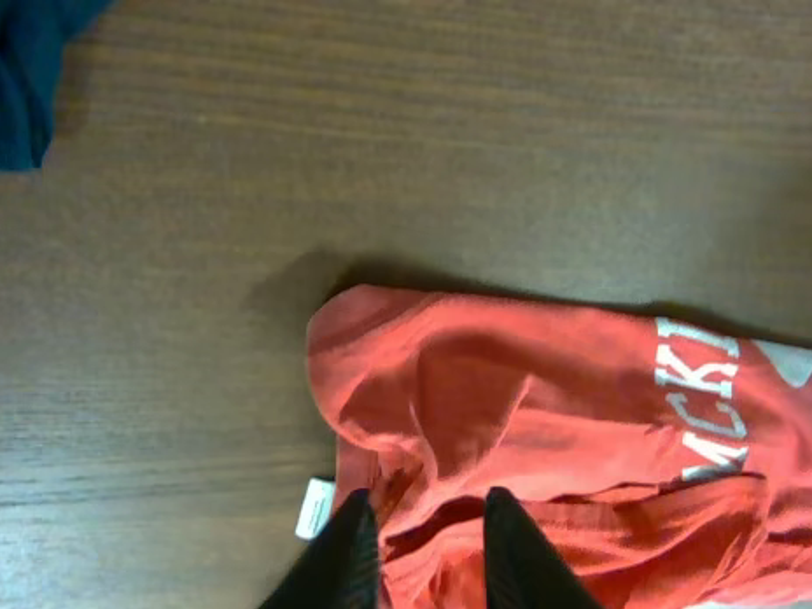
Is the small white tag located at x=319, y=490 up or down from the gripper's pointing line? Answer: Down
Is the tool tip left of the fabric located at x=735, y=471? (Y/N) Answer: Y
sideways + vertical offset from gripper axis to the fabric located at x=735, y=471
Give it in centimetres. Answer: Right: 15.1 cm and down: 12.4 cm
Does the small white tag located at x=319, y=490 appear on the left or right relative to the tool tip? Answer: Left
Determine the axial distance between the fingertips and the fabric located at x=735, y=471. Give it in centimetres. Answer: 15.1 cm
